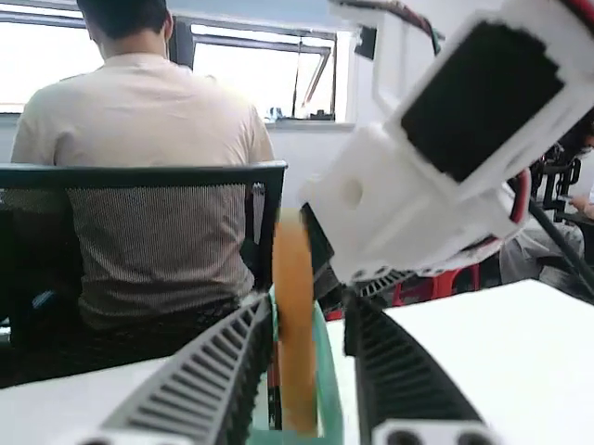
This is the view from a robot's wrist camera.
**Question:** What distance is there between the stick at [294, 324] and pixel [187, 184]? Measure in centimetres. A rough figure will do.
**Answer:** 59 cm

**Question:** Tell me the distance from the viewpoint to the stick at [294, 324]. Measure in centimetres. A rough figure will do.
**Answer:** 13 cm

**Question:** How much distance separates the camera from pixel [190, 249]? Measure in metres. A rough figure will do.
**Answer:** 0.73 m

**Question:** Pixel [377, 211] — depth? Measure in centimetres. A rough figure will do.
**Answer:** 13 cm

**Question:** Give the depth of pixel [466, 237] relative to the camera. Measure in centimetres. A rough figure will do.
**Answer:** 13 cm

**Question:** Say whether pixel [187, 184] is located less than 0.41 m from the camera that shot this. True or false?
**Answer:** False

